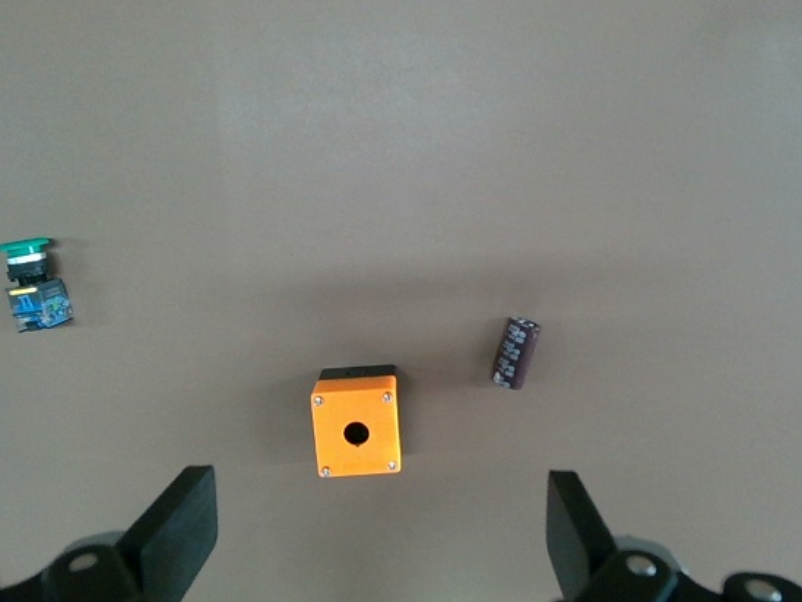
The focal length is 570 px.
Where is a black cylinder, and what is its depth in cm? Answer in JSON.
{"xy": [517, 351], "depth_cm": 51.3}
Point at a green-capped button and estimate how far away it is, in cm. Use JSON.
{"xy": [34, 284], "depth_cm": 48.4}
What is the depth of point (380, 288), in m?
0.53
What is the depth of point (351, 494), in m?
0.56
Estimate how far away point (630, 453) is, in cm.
56.8
